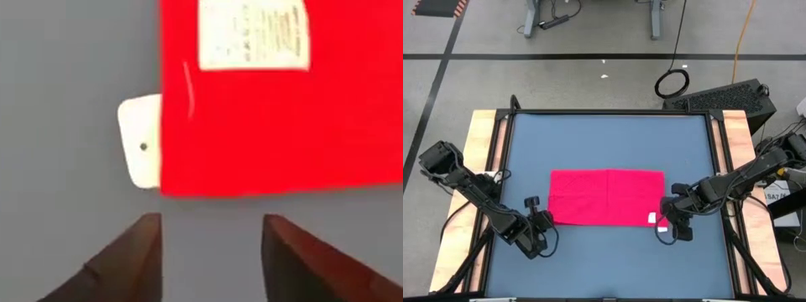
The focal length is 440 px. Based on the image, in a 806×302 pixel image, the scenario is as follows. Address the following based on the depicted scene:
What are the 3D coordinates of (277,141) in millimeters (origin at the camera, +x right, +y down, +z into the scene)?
(28, -3, 164)

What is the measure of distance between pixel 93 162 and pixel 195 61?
2.22 inches

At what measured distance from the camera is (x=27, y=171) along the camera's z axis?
0.575ft

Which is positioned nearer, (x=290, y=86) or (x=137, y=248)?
(x=137, y=248)

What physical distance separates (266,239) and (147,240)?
30 mm

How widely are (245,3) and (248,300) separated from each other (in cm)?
11.3

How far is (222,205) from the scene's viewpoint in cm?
16.8

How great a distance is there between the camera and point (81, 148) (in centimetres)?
17.2

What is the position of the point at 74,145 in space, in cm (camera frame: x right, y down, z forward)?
(-5.1, -0.2, 17.2)

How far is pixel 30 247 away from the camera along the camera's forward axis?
178mm

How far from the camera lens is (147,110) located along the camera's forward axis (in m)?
0.168

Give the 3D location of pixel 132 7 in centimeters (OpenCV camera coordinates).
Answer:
(-2.6, -5.4, 16.4)

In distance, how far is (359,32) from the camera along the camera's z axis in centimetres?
15.8

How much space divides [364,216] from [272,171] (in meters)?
0.038

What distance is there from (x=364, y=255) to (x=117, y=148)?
10.2cm

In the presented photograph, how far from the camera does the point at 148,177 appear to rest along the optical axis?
0.170 metres

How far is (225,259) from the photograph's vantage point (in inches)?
6.70

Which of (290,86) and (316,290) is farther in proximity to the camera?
(290,86)

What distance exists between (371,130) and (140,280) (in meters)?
0.118

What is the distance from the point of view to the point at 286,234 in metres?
0.093
